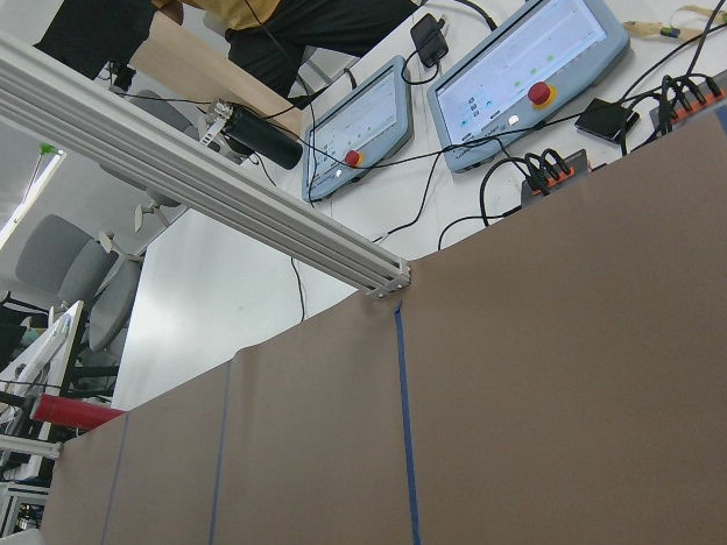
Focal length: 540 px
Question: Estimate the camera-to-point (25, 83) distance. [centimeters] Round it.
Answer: That's 42cm.

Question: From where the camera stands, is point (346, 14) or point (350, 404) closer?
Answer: Point (350, 404) is closer.

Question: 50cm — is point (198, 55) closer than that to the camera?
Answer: No.

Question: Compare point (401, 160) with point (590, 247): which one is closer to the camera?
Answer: It looks like point (590, 247) is nearer.

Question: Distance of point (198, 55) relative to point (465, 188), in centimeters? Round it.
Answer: Roughly 69cm.

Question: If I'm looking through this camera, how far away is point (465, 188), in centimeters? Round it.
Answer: Maybe 84cm.

